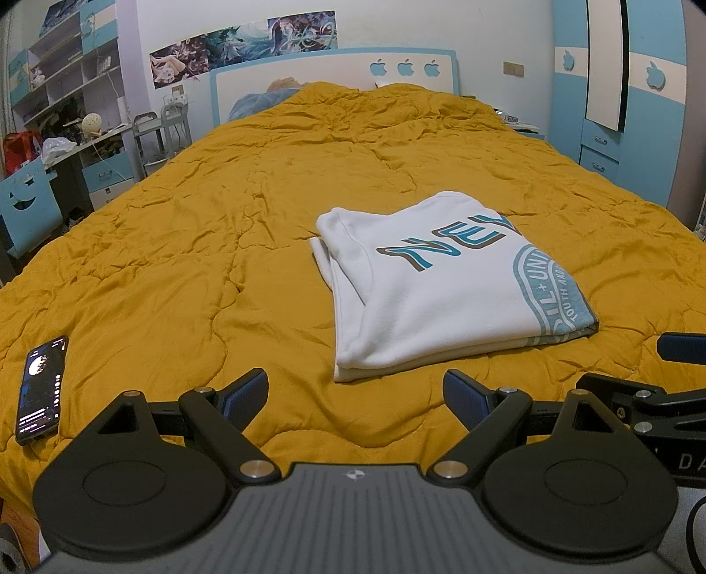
Input: From where this photo was taken, how far away is the mustard-yellow bed cover at <185, 247>? Report lengths in millimetres. Tell me briefly.
Output: Looks like 483 mm.
Input: Distance from camera: which is greater, the spot at pixel <388, 381> or the spot at pixel <598, 277>? Tell me briefly.
Output: My answer is the spot at pixel <598, 277>.
Input: checking depth order, the spot at pixel <543, 493> or the spot at pixel <363, 322> nearer the camera? Tell me briefly.
Output: The spot at pixel <543, 493> is closest.
